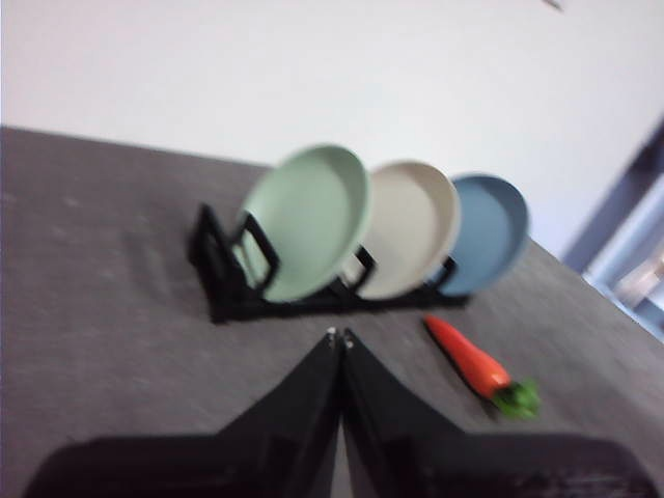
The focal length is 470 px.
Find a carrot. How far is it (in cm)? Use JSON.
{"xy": [517, 399], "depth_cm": 51.8}
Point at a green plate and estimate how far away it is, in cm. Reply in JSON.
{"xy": [309, 204], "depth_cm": 58.8}
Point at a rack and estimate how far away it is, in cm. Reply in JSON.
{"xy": [233, 300], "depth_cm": 49.8}
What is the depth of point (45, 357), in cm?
38.6
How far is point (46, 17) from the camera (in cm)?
60.5
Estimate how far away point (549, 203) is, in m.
1.307
